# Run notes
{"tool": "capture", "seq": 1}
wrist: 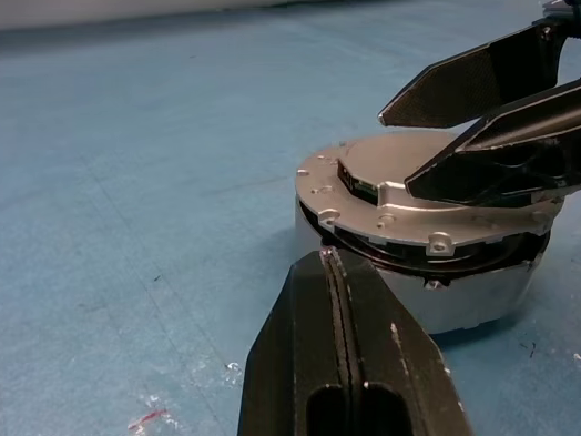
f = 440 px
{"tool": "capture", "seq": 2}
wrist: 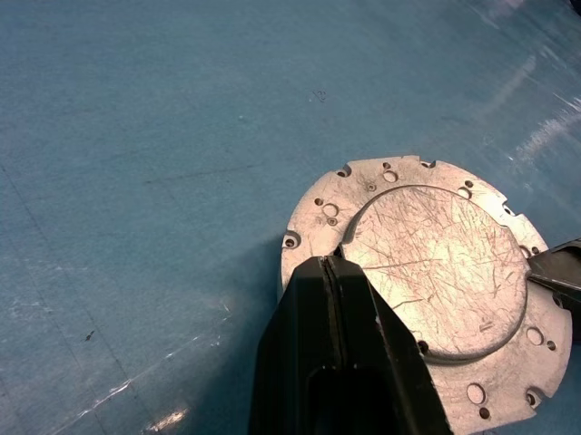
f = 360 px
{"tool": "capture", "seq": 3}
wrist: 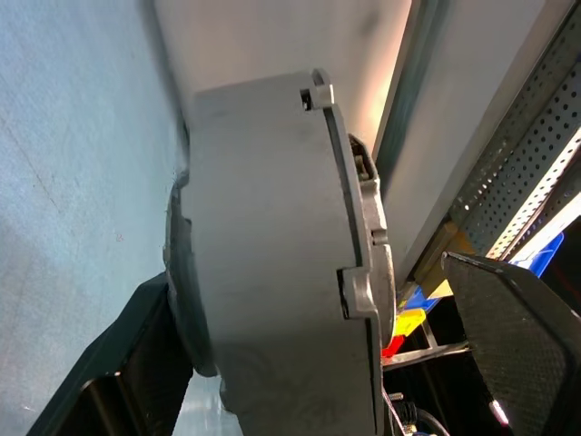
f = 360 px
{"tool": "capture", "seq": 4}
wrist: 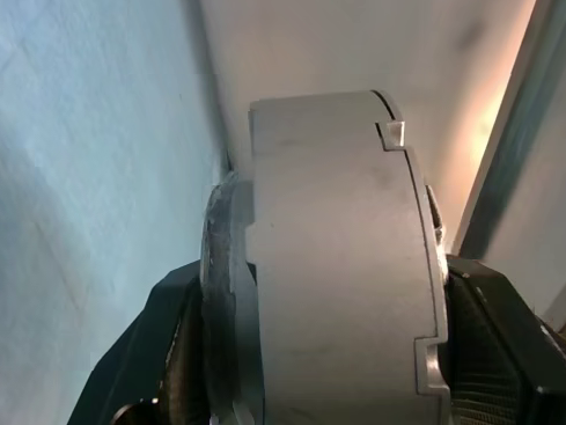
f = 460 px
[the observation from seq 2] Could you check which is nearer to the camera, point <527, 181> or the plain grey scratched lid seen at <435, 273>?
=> The plain grey scratched lid seen at <435, 273> is nearer the lens.
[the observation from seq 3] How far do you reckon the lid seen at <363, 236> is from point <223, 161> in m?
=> Close to 0.033 m.
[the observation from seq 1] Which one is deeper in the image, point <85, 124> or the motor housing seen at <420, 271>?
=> It would be point <85, 124>.
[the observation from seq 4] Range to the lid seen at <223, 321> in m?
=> Looks like 0.079 m.
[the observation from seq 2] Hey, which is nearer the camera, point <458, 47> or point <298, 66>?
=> That's point <298, 66>.
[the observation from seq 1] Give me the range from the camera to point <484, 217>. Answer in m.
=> About 0.131 m from the camera.
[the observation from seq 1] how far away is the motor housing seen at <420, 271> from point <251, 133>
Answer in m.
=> That's roughly 0.184 m.
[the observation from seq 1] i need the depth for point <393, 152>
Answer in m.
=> Estimated at 0.158 m.
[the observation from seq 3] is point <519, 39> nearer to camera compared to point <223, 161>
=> No
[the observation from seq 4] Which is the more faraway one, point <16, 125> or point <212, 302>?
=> Point <16, 125>, I'd say.
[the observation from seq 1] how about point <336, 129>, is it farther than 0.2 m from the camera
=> Yes
